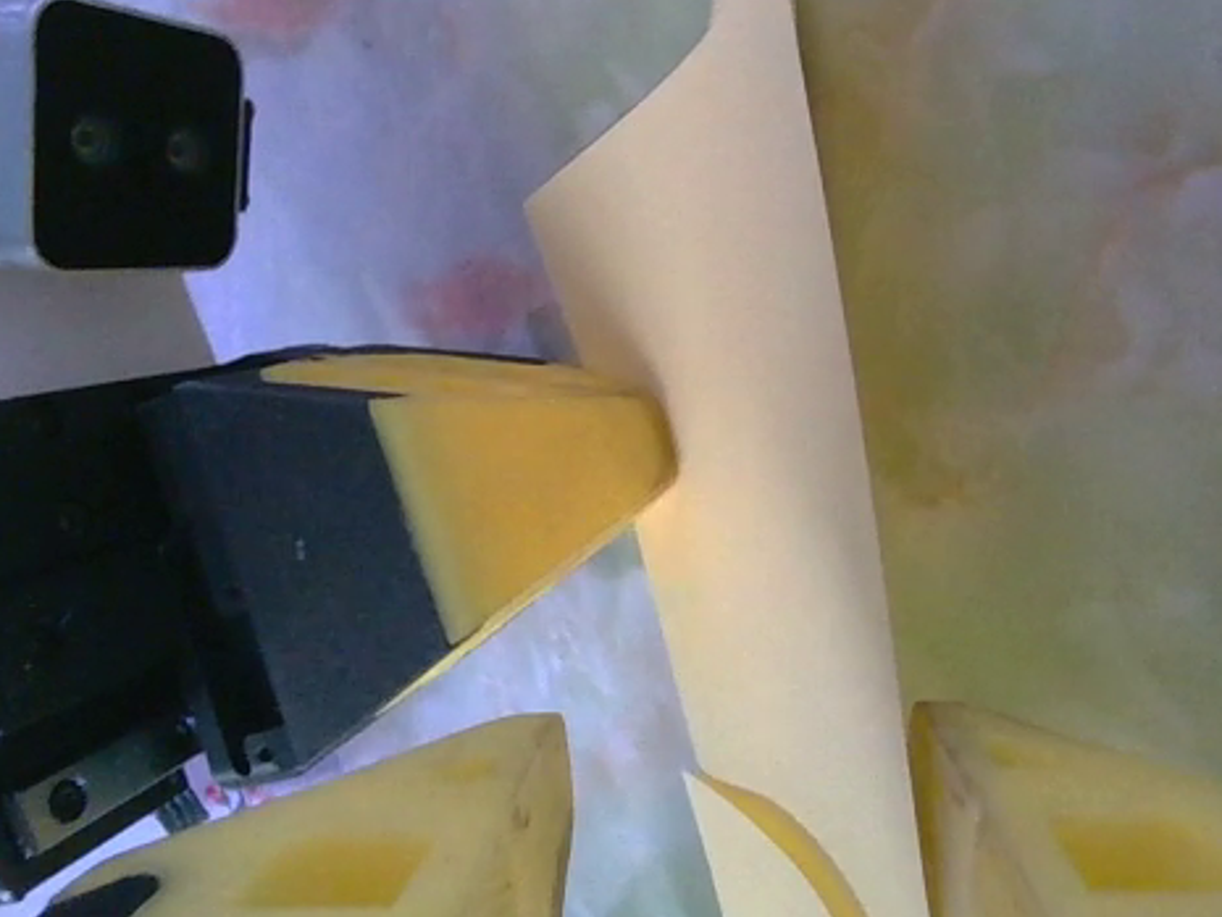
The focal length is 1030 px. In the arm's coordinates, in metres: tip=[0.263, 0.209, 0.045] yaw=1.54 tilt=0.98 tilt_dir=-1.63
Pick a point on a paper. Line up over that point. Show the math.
Paper: pixel (687, 229)
Going straight down, the gripper lands at: (993, 622)
Offset right in the image ~ -0.053 m
Offset up in the image ~ 0.032 m
Image right, in the arm's axes = (cos(yaw), sin(yaw)) = (cos(1.54), sin(1.54)) = (0.031, 1.000)
Image up, in the arm's axes = (-sin(yaw), cos(yaw)) = (-1.000, 0.031)
Move = offset right * image right + offset up * image up = -0.053 * (0.031, 1.000) + 0.032 * (-1.000, 0.031) = (-0.034, -0.052) m
Goal = tip + move = (0.263, 0.209) + (-0.034, -0.052) = (0.229, 0.157) m
Length of the move = sqrt((-0.034)**2 + (-0.052)**2) = 0.062 m
Lined up to begin with (within 0.02 m)? 0.062 >= 0.02, so no
